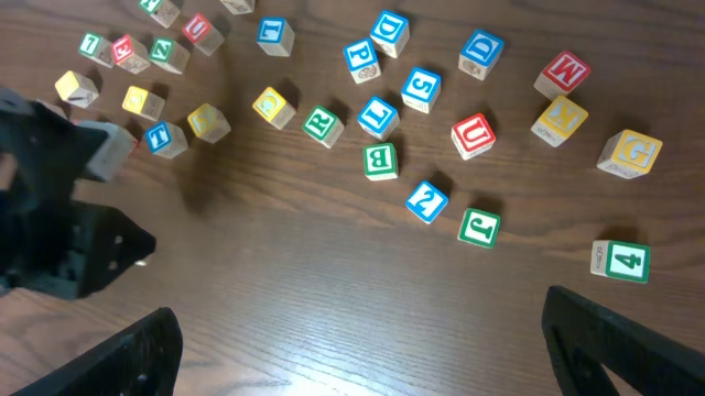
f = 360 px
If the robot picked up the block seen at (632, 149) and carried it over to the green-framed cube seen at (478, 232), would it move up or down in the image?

down

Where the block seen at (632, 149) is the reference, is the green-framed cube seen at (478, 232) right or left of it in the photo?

left

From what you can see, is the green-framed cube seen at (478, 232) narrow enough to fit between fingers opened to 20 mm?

No.

